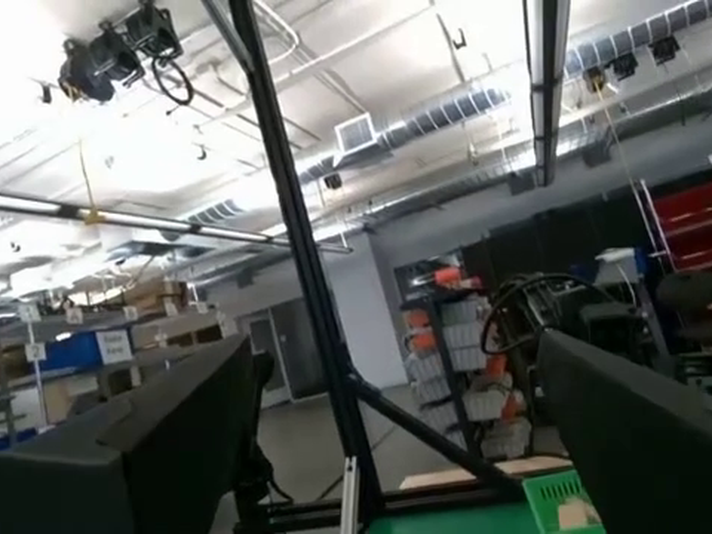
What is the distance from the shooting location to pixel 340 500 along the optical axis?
807 millimetres

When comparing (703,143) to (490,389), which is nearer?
(490,389)

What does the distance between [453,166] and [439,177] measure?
0.15 m

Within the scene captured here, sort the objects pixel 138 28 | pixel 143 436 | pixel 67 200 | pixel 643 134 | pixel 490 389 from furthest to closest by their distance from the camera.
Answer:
pixel 643 134
pixel 67 200
pixel 490 389
pixel 138 28
pixel 143 436

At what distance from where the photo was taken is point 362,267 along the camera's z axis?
4.43m

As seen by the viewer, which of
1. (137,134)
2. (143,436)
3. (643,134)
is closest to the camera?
(143,436)

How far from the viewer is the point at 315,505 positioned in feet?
2.68

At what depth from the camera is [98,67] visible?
2284 mm

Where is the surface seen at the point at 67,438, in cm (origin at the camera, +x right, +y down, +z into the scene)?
(-3.7, 2.2, 6.0)

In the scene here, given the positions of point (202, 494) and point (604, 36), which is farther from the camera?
point (604, 36)

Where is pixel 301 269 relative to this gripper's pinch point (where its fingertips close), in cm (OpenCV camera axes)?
(-9.6, -1.5, 67.7)

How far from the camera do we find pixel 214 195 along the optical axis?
4.07 metres

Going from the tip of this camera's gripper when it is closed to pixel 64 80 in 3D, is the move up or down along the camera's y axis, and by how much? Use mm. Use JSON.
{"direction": "up", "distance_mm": 956}

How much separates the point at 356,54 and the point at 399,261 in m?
1.91

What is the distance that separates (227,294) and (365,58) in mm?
2357

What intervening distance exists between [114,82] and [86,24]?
0.35 meters

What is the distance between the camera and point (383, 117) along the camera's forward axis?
11.887 feet

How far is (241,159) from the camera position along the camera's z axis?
3.73 m

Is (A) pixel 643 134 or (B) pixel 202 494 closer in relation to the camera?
(B) pixel 202 494

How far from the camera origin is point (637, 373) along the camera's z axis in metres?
0.08

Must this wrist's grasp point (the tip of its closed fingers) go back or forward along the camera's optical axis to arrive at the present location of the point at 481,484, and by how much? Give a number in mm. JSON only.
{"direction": "forward", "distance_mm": 611}

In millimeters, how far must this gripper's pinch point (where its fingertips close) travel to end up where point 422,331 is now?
2502

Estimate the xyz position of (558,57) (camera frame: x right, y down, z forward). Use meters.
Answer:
(0.981, -1.017, 2.353)

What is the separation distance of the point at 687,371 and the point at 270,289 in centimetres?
393.9

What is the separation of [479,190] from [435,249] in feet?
2.17

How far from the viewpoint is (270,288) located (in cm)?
428.3

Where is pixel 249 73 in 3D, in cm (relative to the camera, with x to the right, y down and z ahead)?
(-18.3, -33.5, 83.3)
